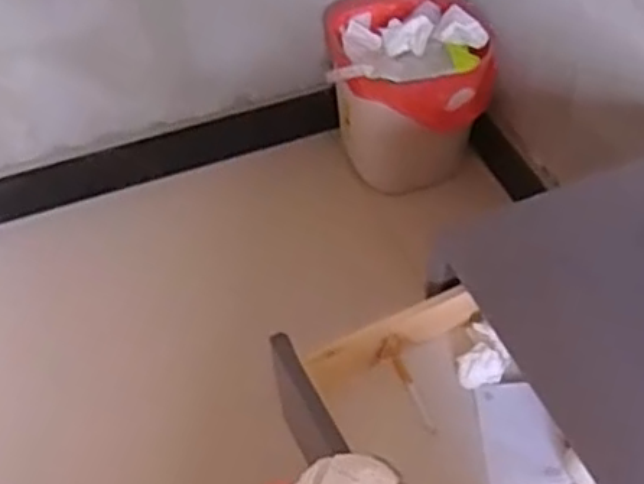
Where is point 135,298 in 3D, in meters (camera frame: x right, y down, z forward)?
(-0.336, 0.101, 1.566)

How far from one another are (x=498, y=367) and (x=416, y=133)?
1.935 feet

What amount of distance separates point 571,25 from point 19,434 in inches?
51.80

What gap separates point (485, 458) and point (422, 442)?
2.39 inches

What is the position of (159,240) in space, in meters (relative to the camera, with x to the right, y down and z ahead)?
(-0.286, -0.003, 1.529)

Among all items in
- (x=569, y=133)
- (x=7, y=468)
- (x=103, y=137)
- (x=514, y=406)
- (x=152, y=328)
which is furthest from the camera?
(x=7, y=468)

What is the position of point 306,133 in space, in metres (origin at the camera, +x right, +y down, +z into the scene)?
(-0.026, -0.190, 1.506)

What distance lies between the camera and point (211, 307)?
1.564 m

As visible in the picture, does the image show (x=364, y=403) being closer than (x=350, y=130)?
Yes

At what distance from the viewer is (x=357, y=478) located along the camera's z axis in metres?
0.311

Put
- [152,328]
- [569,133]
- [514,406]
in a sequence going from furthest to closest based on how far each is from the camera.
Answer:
[152,328]
[569,133]
[514,406]

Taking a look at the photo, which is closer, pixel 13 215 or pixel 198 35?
pixel 198 35

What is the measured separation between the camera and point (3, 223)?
4.746 ft

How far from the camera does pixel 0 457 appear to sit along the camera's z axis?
179.5 centimetres

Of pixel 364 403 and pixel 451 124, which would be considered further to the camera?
pixel 451 124

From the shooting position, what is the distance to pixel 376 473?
0.320 metres

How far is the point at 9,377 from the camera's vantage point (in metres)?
1.636

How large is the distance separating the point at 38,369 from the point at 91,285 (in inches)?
8.42

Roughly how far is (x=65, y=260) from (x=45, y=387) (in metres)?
0.284

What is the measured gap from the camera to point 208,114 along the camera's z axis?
1415mm

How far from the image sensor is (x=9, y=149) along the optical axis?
53.44 inches

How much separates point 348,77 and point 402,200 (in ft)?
0.890

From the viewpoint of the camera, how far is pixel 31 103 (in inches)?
51.78
